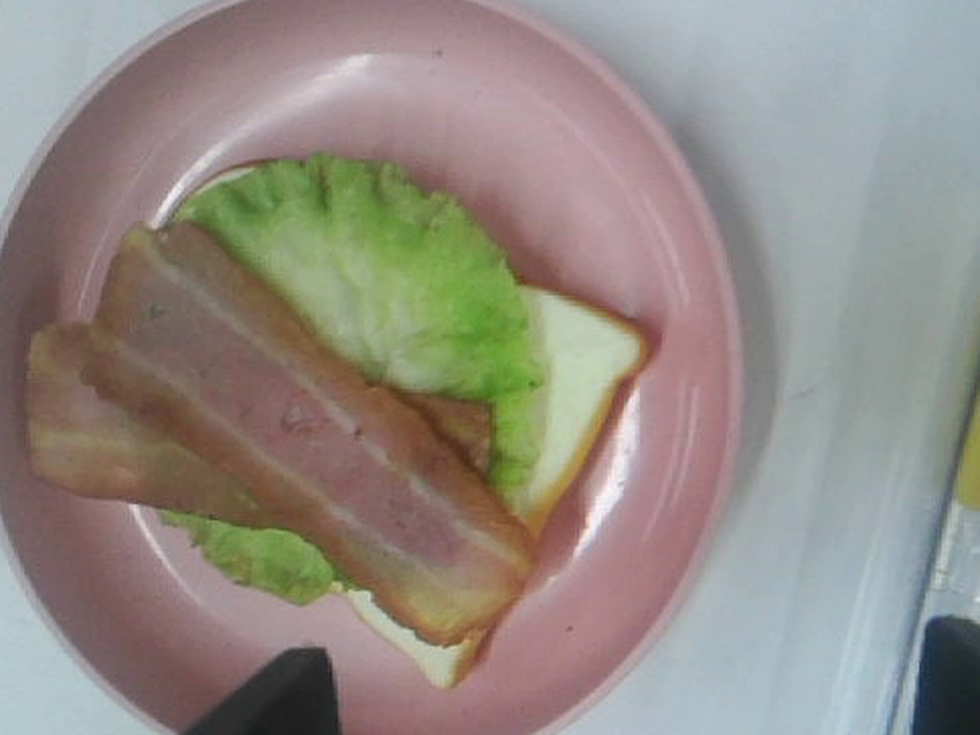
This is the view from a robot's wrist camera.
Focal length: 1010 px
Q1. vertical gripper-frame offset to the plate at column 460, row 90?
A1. 2.5 inches up

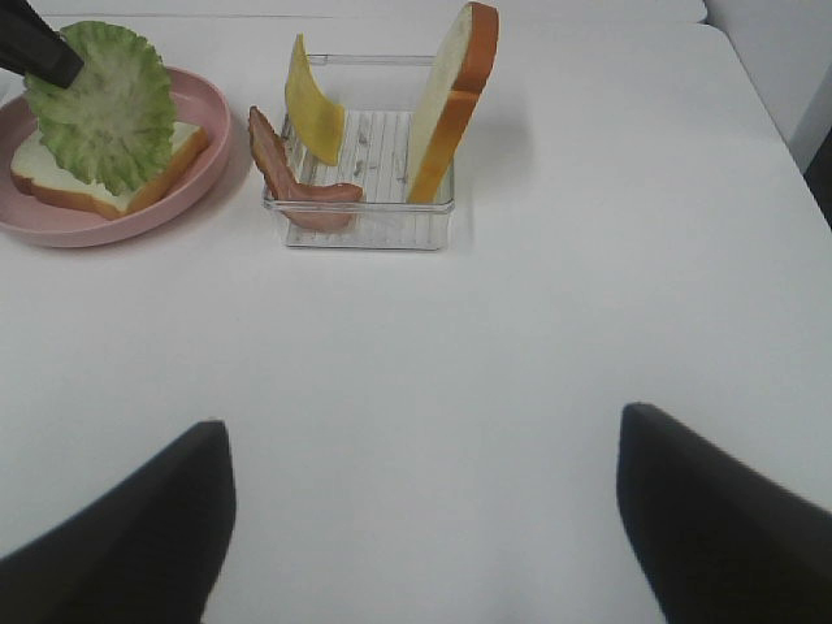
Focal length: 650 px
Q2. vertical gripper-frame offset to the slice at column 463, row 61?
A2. 2.3 inches up

